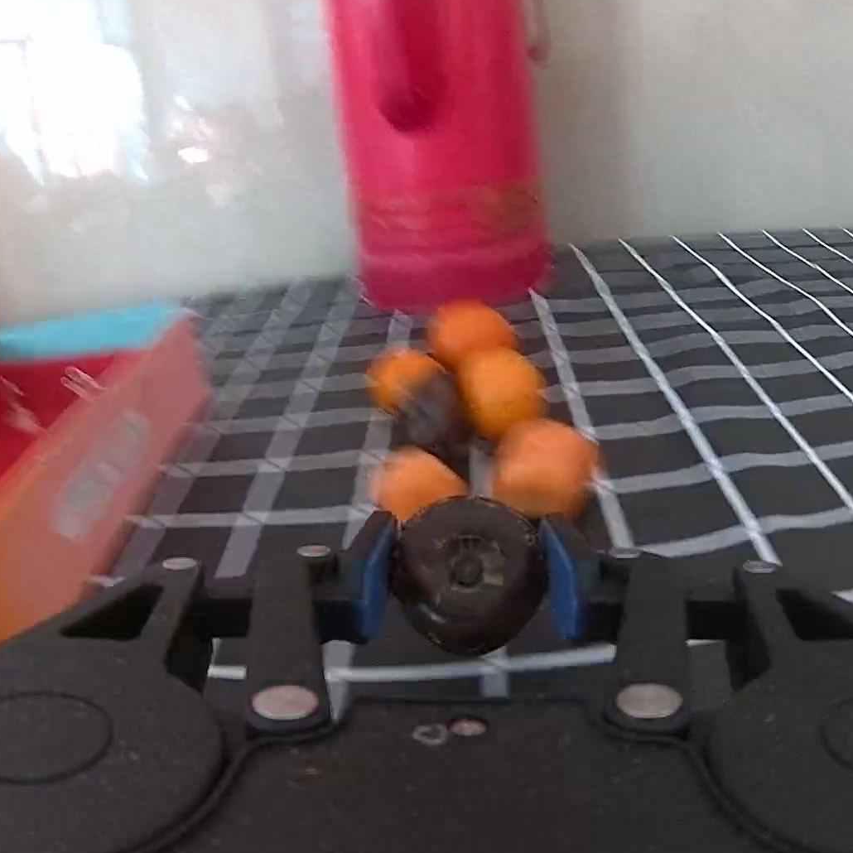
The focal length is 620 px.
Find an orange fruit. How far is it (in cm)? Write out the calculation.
Position in the image: (500, 383)
Edge pixels: (466, 408), (536, 368)
Apparent span = √((536 − 466)² + (408 − 368)²) = 81 px
Physical span ≈ 3.3 cm
Distance from the camera = focal length × physical span ÷ apparent span = 620 × 3.3 ÷ 81 = 25.3 cm
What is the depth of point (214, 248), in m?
0.536
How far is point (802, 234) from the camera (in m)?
0.514
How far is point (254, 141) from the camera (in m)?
0.499
